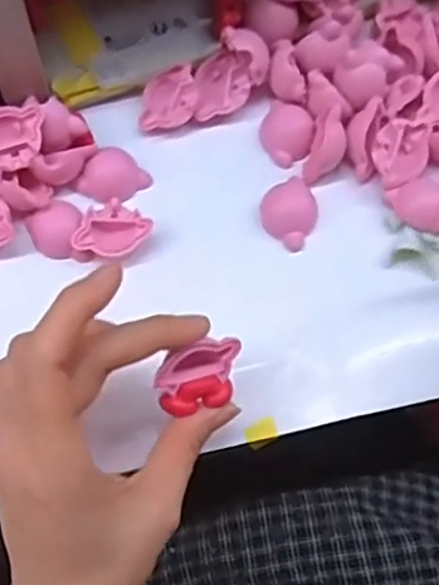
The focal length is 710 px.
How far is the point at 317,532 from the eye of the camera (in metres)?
0.39

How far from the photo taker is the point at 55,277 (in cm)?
35.7

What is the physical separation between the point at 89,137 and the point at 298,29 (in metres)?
0.12

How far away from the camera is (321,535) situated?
1.291 feet

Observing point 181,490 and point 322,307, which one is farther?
point 322,307

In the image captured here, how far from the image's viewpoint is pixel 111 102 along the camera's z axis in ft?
1.26

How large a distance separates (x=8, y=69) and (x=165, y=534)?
22.5cm

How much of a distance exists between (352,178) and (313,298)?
6.5 cm

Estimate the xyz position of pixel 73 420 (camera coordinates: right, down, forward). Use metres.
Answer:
(-0.052, 0.046, 0.247)

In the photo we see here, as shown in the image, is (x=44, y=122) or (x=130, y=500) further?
(x=44, y=122)

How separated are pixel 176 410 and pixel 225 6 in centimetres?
21.8

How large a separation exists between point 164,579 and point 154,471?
153 mm

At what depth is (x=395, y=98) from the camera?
1.234ft

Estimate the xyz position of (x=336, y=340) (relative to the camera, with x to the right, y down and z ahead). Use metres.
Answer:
(0.062, 0.027, 0.382)

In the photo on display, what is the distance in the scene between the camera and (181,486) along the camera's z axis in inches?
11.10

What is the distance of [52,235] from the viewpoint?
0.35 meters

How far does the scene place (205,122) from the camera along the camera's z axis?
0.38 metres

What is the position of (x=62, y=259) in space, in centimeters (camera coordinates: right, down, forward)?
(-7.9, -1.5, 35.8)

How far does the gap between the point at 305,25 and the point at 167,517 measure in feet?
0.86

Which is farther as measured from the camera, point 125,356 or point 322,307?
point 322,307

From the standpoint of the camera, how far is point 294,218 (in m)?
0.36
